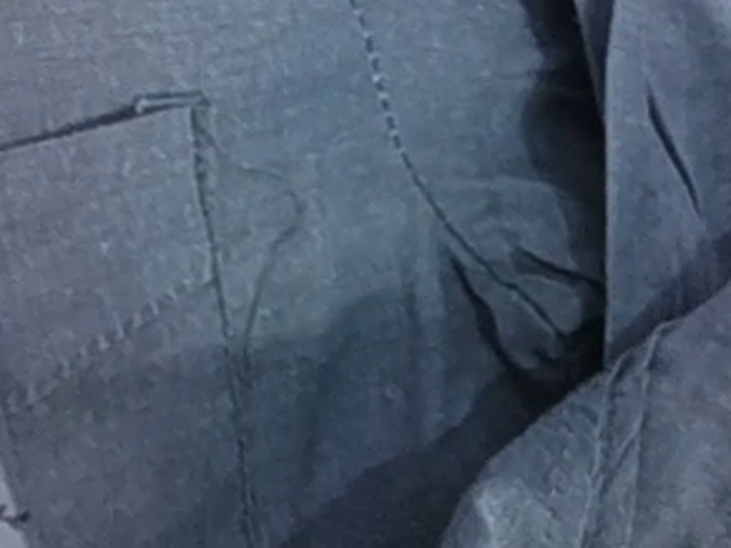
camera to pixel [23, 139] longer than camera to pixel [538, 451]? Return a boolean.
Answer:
false
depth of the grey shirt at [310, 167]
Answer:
11.9 centimetres from the camera.
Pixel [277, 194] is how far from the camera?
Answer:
It's about 11.6 centimetres away.
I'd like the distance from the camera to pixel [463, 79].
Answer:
That's 13.4 centimetres.
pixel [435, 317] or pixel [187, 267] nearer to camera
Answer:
Closer: pixel [187, 267]
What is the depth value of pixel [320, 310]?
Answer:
I'd say 12.2 centimetres.
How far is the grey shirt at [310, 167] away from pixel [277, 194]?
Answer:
Looks like 0.7 centimetres.
